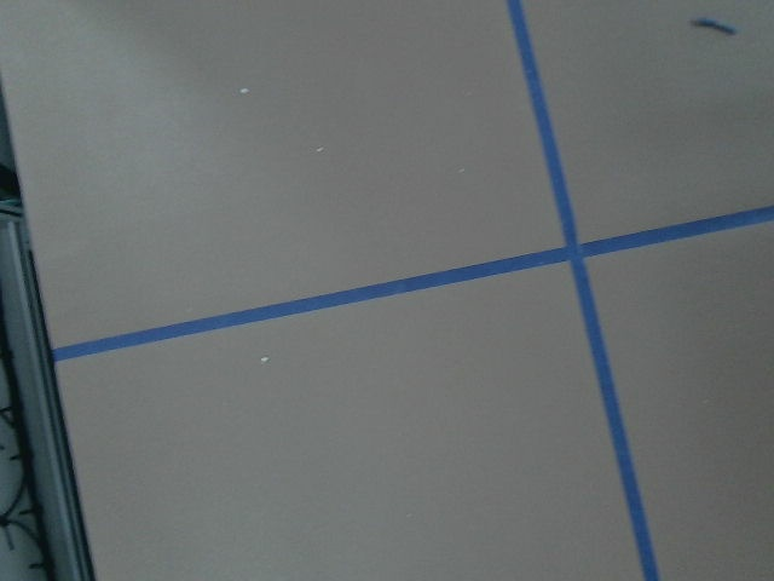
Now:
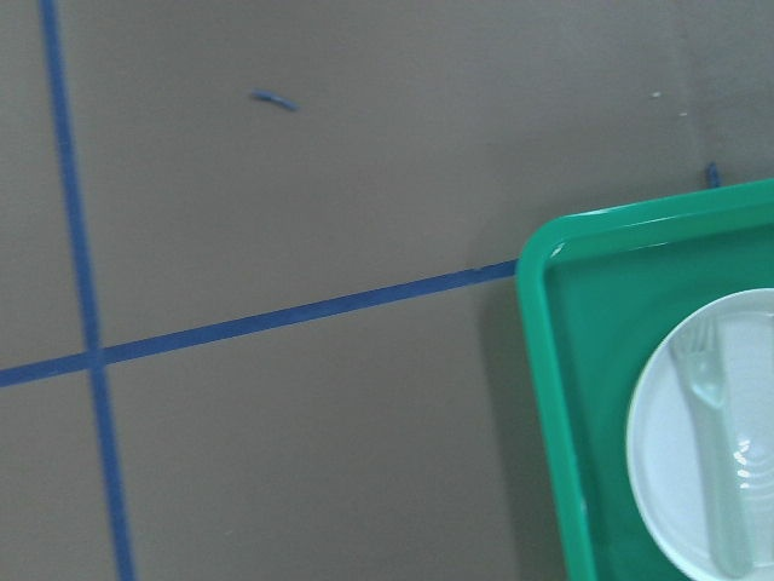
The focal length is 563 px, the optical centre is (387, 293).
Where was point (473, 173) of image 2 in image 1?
out of view
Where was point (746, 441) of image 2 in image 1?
out of view
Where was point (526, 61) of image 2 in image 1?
out of view
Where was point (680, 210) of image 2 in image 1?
out of view
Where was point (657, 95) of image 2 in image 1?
out of view
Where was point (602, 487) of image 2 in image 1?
out of view
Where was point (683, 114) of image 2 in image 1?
out of view
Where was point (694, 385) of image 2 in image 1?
out of view
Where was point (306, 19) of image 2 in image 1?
out of view
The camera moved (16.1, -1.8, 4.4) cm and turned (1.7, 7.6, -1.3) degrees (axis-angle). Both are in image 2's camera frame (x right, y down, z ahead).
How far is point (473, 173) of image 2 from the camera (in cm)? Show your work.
Same point in image 1: out of view, so can't triangulate
Estimated depth ~ 37.9 cm
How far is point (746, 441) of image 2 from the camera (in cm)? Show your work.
Same point in image 1: out of view, so can't triangulate
Estimated depth ~ 35.7 cm
